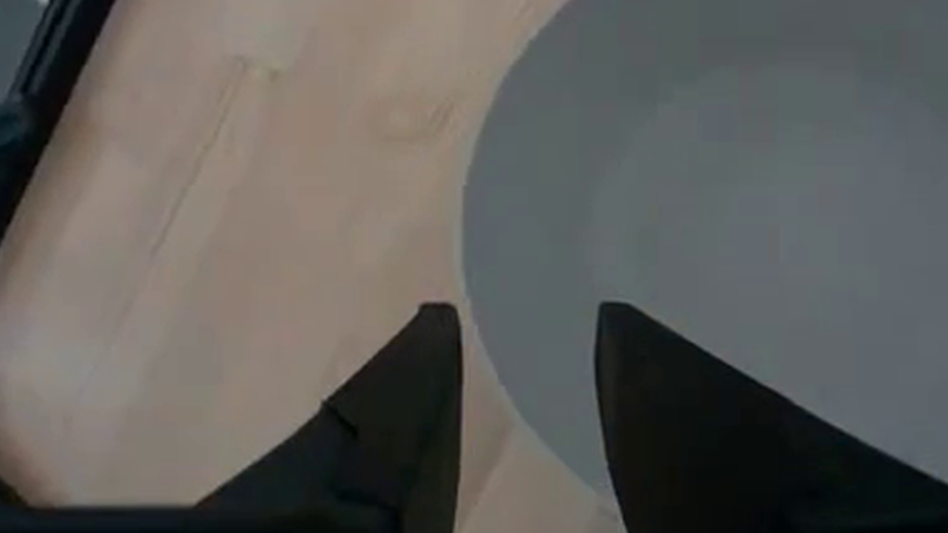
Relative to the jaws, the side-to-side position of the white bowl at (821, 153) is 98 millimeters right.
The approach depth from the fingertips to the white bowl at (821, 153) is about 139 millimeters.
